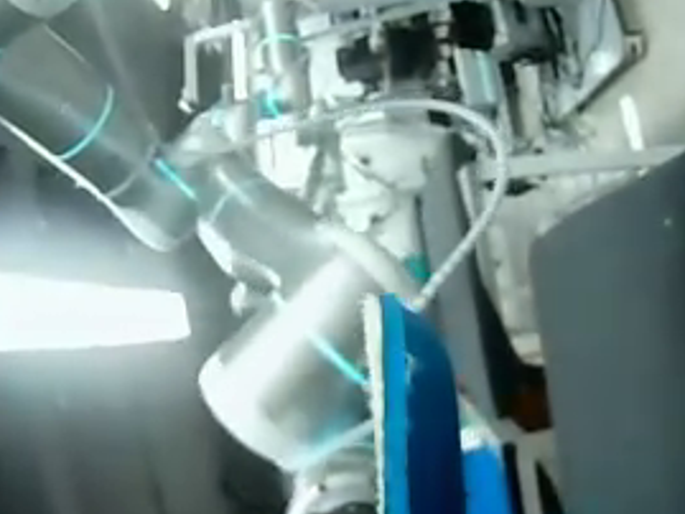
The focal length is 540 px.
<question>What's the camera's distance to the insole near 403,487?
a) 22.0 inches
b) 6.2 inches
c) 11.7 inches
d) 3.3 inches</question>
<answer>d) 3.3 inches</answer>
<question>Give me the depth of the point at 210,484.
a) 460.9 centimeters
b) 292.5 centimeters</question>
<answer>a) 460.9 centimeters</answer>
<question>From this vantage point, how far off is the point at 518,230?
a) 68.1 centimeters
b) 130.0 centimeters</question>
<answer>b) 130.0 centimeters</answer>
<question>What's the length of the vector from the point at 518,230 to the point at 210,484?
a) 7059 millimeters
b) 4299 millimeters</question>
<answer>b) 4299 millimeters</answer>
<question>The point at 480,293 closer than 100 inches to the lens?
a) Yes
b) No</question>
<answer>a) Yes</answer>
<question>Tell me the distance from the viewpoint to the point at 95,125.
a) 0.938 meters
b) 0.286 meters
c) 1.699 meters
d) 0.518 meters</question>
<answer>d) 0.518 meters</answer>
